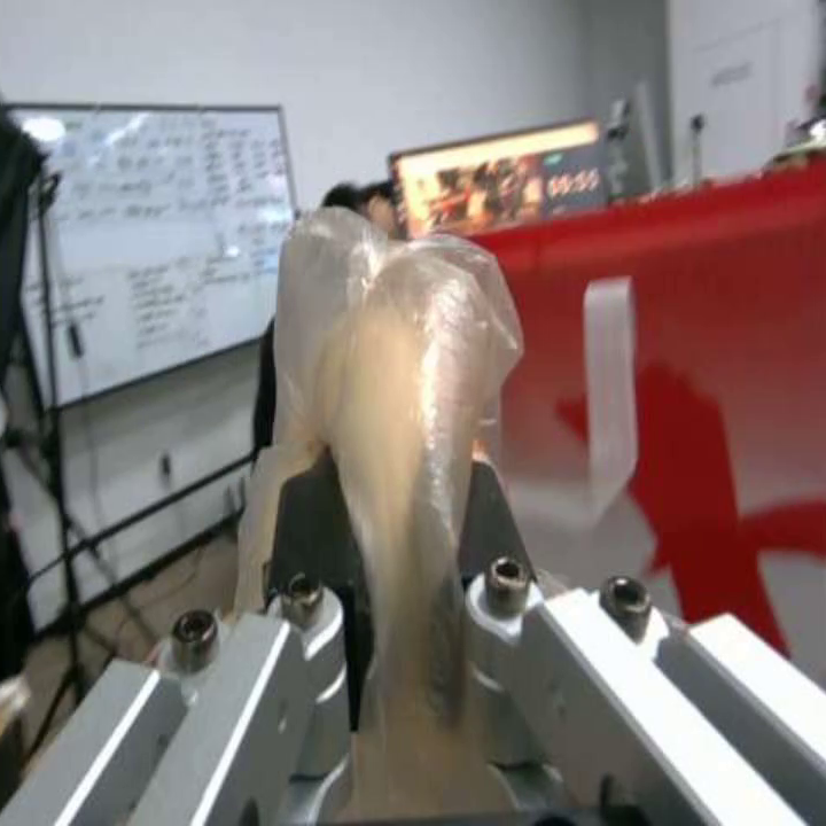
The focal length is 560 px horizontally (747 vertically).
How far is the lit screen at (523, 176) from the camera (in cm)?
156.7
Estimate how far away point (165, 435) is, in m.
2.75
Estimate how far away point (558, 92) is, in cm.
529.8
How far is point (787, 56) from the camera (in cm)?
421.6
